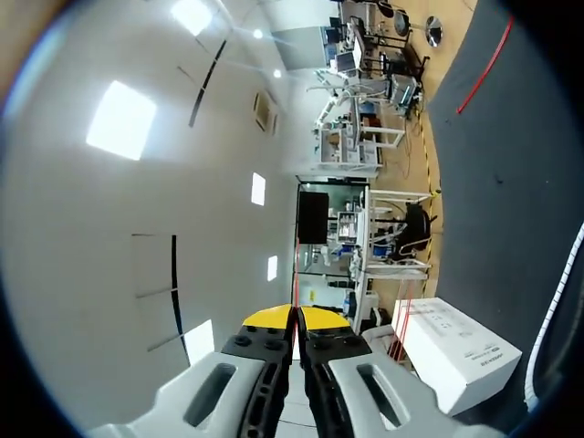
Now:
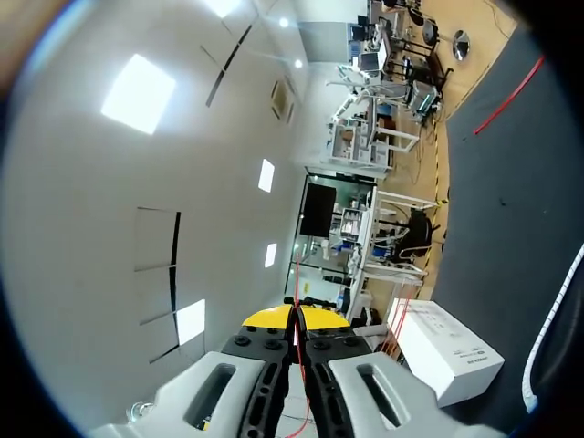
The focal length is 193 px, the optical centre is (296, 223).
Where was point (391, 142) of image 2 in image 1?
[377, 140]
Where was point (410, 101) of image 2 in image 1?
[391, 96]
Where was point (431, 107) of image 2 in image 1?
[412, 98]
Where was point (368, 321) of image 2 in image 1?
[378, 322]
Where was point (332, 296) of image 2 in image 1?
[338, 301]
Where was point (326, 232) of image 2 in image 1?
[323, 238]
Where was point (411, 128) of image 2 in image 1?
[395, 122]
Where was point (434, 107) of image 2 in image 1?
[416, 98]
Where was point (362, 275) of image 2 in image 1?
[365, 276]
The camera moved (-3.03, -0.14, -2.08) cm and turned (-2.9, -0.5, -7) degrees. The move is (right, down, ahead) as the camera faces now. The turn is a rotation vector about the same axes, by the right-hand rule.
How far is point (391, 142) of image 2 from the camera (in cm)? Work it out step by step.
Match in image 1: (377, 140)
Lens distortion: too large to triangulate
Depth by eye ~ 399.7 cm
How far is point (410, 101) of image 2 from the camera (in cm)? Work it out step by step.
Match in image 1: (391, 96)
Lens distortion: too large to triangulate
Depth by eye ~ 174.4 cm
